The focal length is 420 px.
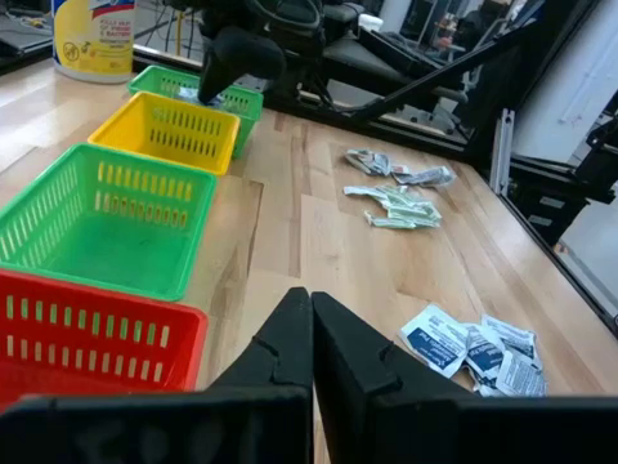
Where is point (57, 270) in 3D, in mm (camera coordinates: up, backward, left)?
(-29, -299, 190)

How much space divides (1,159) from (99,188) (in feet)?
0.45

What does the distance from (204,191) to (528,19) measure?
646 millimetres

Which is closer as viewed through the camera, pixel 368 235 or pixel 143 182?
pixel 143 182

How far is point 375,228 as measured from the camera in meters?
0.50

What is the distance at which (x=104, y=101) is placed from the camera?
0.56m

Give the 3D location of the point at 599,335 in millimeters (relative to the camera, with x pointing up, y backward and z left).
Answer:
(-109, -459, -304)

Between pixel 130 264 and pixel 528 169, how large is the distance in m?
0.73

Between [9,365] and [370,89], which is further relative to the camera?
[370,89]

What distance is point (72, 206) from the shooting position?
332 millimetres

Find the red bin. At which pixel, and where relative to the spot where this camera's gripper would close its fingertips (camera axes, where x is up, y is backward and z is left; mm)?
(17, 338), offset (-38, -103, 160)

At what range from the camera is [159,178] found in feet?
1.15

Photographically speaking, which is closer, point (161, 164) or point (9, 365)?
point (9, 365)

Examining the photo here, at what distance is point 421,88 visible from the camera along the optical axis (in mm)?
761

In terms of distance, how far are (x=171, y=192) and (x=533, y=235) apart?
0.51m

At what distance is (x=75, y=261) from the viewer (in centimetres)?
31.0

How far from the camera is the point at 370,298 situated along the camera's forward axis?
39.6cm

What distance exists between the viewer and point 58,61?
0.58m
